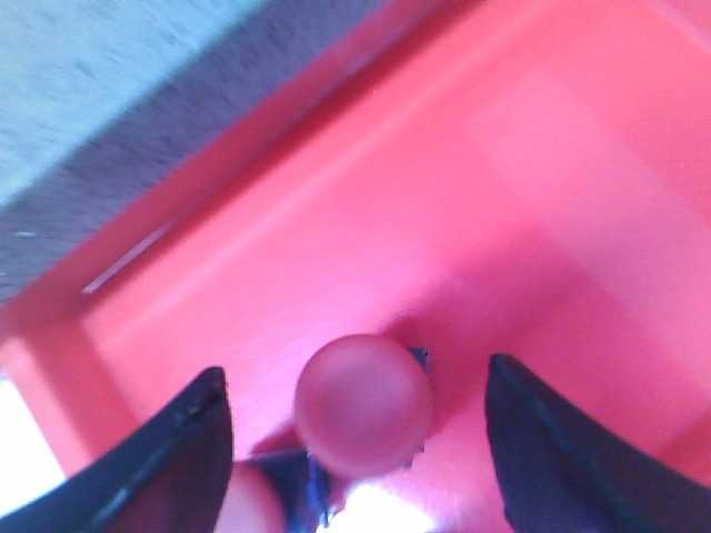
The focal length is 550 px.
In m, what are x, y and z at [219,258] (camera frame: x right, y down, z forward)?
(-0.059, 0.002, 0.242)

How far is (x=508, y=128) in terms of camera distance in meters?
0.233

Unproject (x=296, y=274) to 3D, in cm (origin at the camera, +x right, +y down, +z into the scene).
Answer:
(-2.4, 0.9, 23.4)

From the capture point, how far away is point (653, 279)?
20.9 cm

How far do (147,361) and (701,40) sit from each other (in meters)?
0.269

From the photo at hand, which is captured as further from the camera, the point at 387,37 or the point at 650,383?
the point at 387,37

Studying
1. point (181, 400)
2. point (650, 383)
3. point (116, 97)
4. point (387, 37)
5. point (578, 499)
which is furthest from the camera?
point (387, 37)

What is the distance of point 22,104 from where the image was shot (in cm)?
16.3

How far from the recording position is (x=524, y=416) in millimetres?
92

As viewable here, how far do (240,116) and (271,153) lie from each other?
0.149 ft

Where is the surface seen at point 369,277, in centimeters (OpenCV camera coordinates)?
(0.7, 1.0, 22.9)

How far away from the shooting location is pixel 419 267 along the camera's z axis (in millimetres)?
226

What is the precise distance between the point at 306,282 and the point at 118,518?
0.169 m

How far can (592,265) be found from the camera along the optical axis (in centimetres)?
21.4

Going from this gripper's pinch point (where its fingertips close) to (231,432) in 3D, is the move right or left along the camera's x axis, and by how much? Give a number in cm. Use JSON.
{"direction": "left", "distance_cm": 2.7}

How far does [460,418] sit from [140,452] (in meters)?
0.152

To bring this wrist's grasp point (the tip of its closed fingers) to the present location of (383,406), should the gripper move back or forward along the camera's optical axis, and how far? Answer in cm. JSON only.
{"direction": "forward", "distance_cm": 2.6}

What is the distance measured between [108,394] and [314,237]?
109mm

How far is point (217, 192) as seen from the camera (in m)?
0.241

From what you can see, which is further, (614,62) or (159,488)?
(614,62)

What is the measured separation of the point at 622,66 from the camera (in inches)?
9.08

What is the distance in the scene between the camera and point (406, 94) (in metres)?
0.244

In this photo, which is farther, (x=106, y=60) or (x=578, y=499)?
(x=106, y=60)

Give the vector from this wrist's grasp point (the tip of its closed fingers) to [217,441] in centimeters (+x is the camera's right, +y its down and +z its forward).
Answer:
(-2.8, 0.3, -1.5)

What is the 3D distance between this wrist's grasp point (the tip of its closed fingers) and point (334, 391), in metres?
0.030

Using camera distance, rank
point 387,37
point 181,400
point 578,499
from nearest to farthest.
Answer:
point 578,499, point 181,400, point 387,37

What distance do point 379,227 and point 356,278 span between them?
0.024 meters
